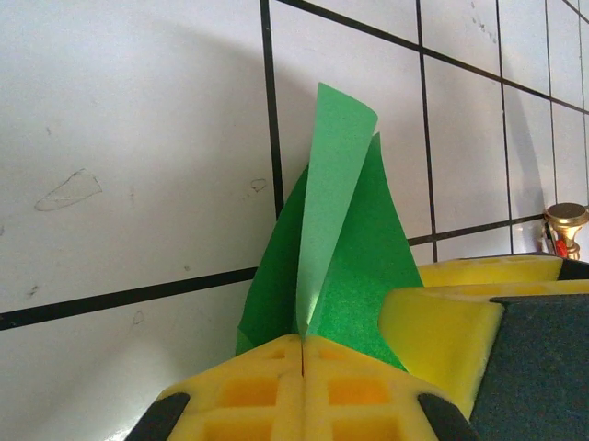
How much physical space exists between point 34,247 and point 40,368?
2.9 cm

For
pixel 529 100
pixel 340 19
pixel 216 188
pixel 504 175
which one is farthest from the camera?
pixel 529 100

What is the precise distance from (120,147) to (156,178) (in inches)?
0.50

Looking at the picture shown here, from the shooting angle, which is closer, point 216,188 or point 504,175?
point 216,188

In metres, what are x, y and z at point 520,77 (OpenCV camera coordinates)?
(0.173, -0.111, 0.274)

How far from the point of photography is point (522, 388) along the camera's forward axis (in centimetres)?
8.6

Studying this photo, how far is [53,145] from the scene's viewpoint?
0.090 meters

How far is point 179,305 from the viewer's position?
4.27 inches

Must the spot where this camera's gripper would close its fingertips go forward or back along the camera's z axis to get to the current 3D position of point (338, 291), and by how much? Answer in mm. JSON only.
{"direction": "forward", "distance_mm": 37}

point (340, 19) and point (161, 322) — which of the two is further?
point (340, 19)

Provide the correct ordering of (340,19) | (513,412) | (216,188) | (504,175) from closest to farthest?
(513,412) → (216,188) → (340,19) → (504,175)

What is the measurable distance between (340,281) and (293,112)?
0.065m

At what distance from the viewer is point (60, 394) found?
89 mm

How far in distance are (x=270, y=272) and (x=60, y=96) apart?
0.250 ft

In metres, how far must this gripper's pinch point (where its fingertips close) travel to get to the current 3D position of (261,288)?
0.031

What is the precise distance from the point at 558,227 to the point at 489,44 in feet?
0.491

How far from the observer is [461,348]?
0.090 metres

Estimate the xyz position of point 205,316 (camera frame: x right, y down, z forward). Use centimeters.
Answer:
(-2.7, 2.9, 11.4)

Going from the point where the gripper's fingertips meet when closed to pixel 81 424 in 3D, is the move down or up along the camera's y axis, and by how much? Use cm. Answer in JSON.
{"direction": "down", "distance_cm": 1.7}

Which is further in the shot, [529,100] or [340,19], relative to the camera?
[529,100]

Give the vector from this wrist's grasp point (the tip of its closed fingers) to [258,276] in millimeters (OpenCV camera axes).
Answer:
(-13, -16, 27)

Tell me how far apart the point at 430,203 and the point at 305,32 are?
0.107 m

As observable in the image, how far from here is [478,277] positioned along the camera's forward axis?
0.141 metres

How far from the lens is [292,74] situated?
137mm

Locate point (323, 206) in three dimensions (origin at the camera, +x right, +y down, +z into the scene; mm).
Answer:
(9, -5, 106)

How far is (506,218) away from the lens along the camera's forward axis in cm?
25.2

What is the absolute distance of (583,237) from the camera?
0.370m
